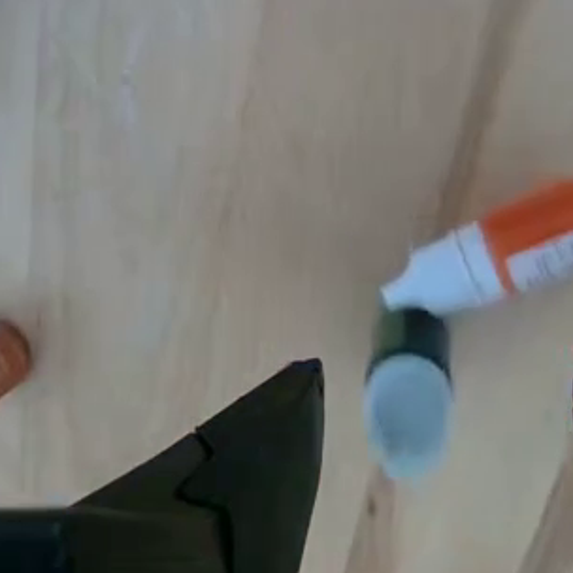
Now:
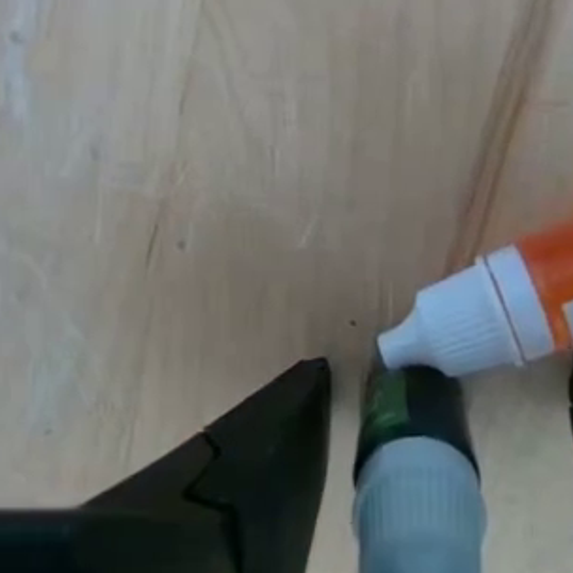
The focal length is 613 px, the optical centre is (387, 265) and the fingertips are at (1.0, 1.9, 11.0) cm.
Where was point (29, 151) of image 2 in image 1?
[137, 156]
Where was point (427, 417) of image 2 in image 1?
[419, 345]
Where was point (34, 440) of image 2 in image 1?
[141, 362]
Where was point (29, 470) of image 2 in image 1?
[137, 384]
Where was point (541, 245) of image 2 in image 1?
[493, 222]
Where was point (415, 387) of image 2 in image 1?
[410, 324]
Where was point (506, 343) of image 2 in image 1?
[471, 293]
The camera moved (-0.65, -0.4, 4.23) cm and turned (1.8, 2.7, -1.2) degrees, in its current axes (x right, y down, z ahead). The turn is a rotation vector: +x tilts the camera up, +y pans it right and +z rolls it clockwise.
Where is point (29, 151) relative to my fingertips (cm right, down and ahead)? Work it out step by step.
Match in image 1: (137, 156)
Lens distortion: small
Without the rotation = (137, 156) rotated by (-1.8, -2.7, 1.2) degrees = (106, 168)
Parallax in x = 106 - 29 = 77 px
Pixels from centre = 106 - 387 = -281 px
Depth = (focal length * move right - pixels from centre * move ahead) / parallax = (613 * (-0.65) - (-281) * 4.23) / 77 = (-398.45 - (-1188.63)) / 77 = 790.18 / 77 = 10.3 cm
Right of the camera = (x - centre x) * depth / focal length = (29 - 387) * 10.3 / 613 = -6.0 cm
Down from the camera = (y - centre y) * depth / focal length = (151 - 265) * 10.3 / 613 = -1.9 cm
From the fingertips = (right, down, depth) - fingertips = (-6.0, -1.9, 10.3) - (1.0, 1.9, 11.0) = (-7.0, -3.8, -0.7) cm
Between the fingers? no
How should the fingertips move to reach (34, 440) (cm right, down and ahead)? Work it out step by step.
Match in image 1: (141, 362)
Lens distortion: small
Without the rotation = (141, 362) rotated by (-1.8, -2.7, 1.2) degrees = (103, 378)
Parallax in x = 103 - 34 = 69 px
Pixels from centre = 103 - 387 = -284 px
Depth = (focal length * move right - pixels from centre * move ahead) / parallax = (613 * (-0.65) - (-284) * 4.23) / 69 = (-398.45 - (-1201.32)) / 69 = 802.87 / 69 = 11.6 cm
Right of the camera = (x - centre x) * depth / focal length = (34 - 387) * 11.6 / 613 = -6.7 cm
Down from the camera = (y - centre y) * depth / focal length = (440 - 265) * 11.6 / 613 = 3.3 cm
From the fingertips = (right, down, depth) - fingertips = (-6.7, 3.3, 11.6) - (1.0, 1.9, 11.0) = (-7.7, 1.4, 0.6) cm
Between the fingers? no
